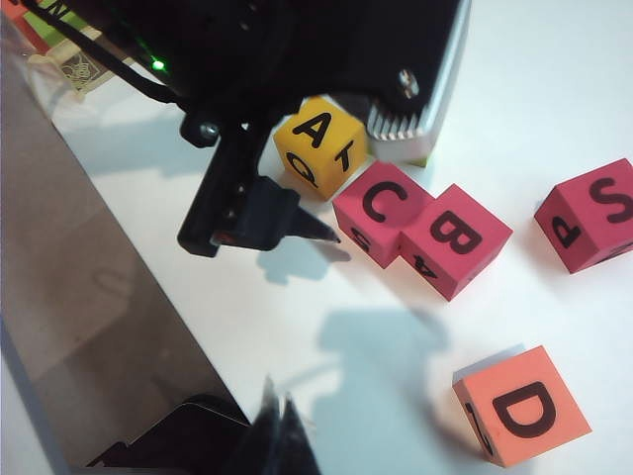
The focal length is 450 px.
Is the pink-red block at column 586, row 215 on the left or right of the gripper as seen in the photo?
right

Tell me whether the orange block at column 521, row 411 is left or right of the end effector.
right

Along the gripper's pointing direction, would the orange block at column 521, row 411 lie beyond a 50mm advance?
yes

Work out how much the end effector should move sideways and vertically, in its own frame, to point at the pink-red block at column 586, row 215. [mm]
right by 173mm, down by 57mm

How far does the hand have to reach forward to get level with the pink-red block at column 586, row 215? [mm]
~194mm

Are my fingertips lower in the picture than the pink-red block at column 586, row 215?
yes

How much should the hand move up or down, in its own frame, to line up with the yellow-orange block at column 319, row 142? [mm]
down by 35mm

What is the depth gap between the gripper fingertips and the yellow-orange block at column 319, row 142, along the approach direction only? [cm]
~26.1cm

